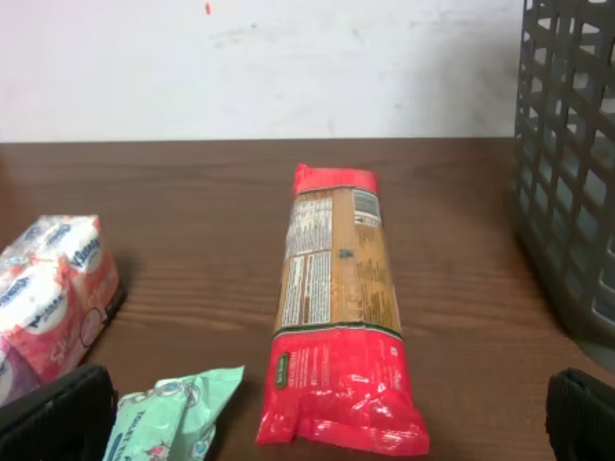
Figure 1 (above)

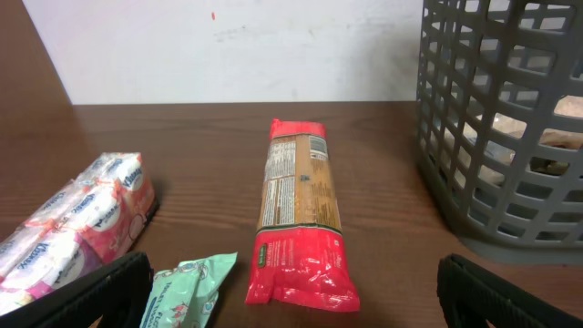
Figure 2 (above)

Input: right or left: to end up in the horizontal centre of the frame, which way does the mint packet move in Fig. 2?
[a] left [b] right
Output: b
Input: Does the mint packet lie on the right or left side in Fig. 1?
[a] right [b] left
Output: b
